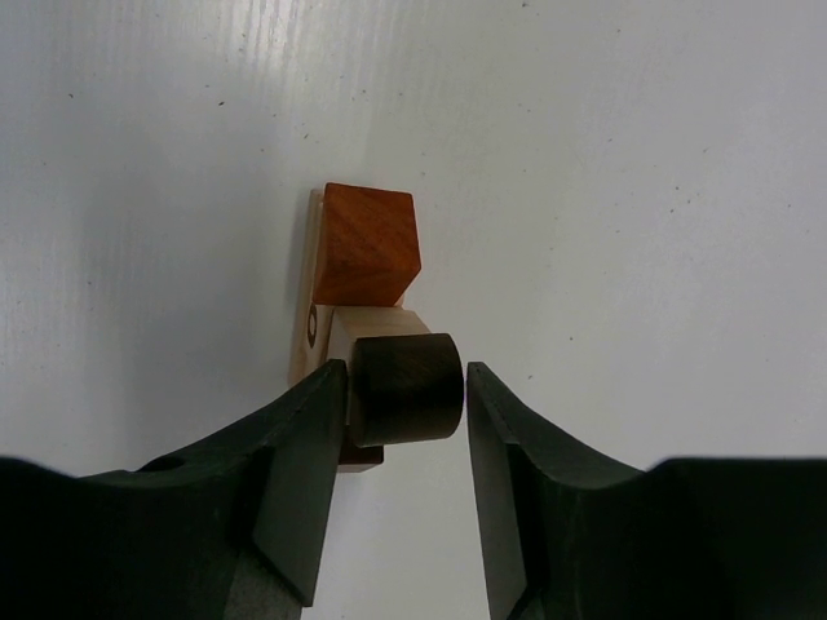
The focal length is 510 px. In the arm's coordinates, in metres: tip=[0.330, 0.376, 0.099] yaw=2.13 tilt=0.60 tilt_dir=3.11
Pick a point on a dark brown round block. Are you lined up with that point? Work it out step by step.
Dark brown round block: pixel (406, 377)
Spot straight below the gripper: (404, 371)
Gap right in the image: about -0.002 m
Gap up in the image: about 0.002 m
Image right, in the arm's axes = (cos(yaw), sin(yaw)) = (cos(2.13), sin(2.13)) = (-0.531, 0.848)
Image up, in the arm's axes = (-sin(yaw), cos(yaw)) = (-0.848, -0.531)
Move = gap right * image right + gap up * image up = -0.002 * (-0.531, 0.848) + 0.002 * (-0.848, -0.531) = (-0.001, -0.003) m
Goal = tip + move = (0.330, 0.376) + (-0.001, -0.003) = (0.329, 0.373) m
Distance to move = sqrt((-0.001)^2 + (-0.003)^2) = 0.003 m
Lined up (within 0.02 m)? 0.003 < 0.02, so yes
